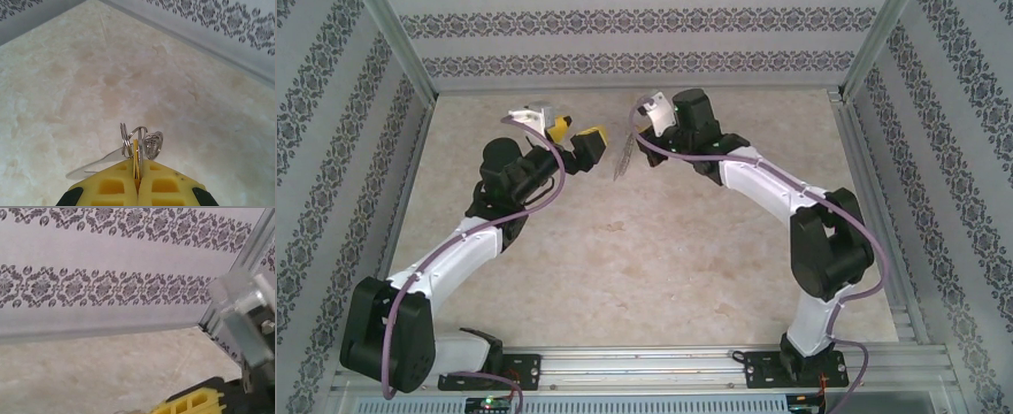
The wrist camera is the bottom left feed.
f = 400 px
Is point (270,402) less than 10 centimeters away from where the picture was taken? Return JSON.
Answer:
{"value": false}
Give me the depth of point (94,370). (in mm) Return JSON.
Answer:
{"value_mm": 600}
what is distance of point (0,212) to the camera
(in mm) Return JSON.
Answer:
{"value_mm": 484}
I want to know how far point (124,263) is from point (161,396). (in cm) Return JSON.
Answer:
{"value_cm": 22.2}
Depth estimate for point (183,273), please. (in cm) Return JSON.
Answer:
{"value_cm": 78.3}
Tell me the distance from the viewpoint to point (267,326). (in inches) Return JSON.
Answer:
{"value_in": 7.1}
